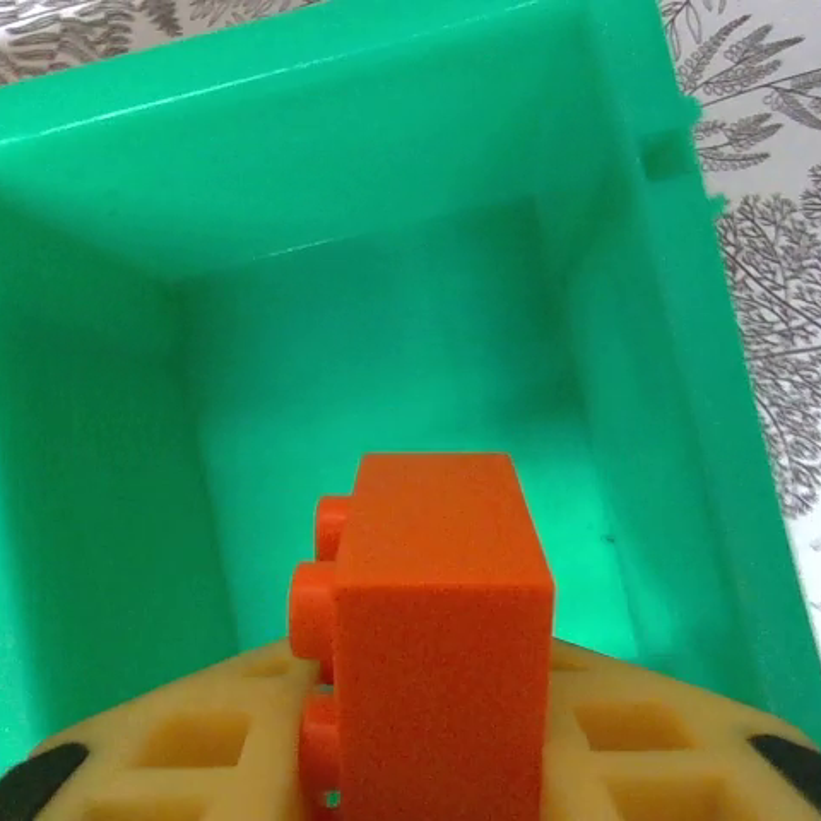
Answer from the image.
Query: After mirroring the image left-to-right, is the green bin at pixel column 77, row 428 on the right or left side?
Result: right
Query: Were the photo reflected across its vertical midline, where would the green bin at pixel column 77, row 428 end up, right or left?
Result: right
